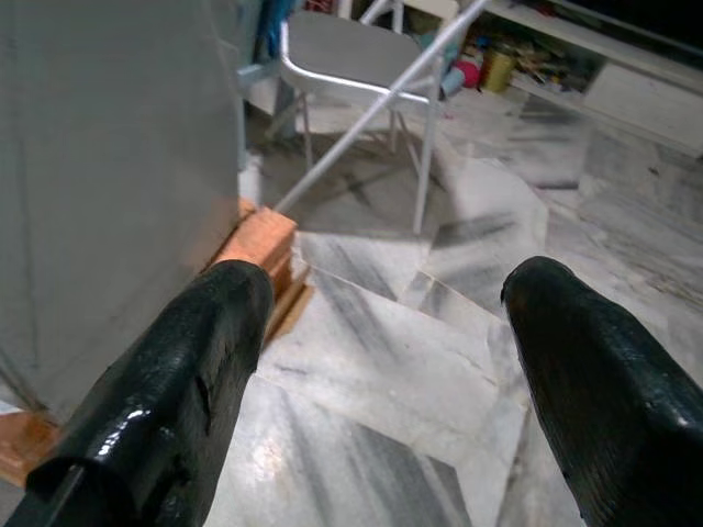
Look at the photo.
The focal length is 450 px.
depth of the spot at (403,424) (cm): 88.1
the spot at (274,467) z-depth (cm): 78.7
real distance the spot at (415,451) to the spot at (279,392) (cm): 28.8
